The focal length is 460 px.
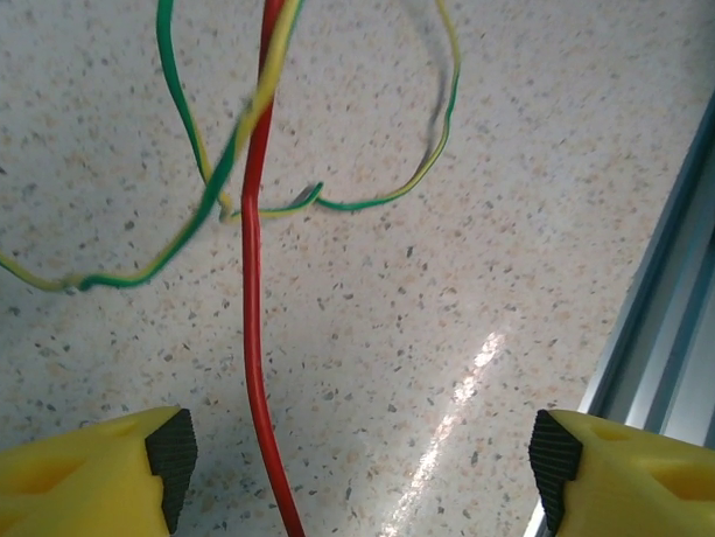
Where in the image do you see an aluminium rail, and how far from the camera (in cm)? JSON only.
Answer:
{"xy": [682, 325], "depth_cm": 21.9}

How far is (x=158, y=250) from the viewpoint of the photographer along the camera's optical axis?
0.550 ft

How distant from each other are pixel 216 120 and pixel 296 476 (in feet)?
0.469

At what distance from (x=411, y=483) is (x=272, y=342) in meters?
0.073

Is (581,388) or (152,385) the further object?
(581,388)

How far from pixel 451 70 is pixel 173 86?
13.5 cm

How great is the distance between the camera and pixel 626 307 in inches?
8.47

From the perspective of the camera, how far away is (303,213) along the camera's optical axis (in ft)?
0.612

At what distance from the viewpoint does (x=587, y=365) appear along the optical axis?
0.199 m

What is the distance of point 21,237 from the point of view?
15.7 cm

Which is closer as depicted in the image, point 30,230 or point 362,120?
point 30,230

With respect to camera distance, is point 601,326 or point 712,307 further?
point 712,307

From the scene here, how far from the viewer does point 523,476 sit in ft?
0.581

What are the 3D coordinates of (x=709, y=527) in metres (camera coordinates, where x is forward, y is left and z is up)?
(0.055, -0.043, -0.031)

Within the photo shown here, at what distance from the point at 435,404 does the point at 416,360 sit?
1.8 centimetres

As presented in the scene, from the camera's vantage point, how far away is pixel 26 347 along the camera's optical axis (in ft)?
0.486

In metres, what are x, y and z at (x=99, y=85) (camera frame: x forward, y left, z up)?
(0.180, 0.104, 0.074)

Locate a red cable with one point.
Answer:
[253,278]

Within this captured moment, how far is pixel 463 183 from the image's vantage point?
0.211 metres
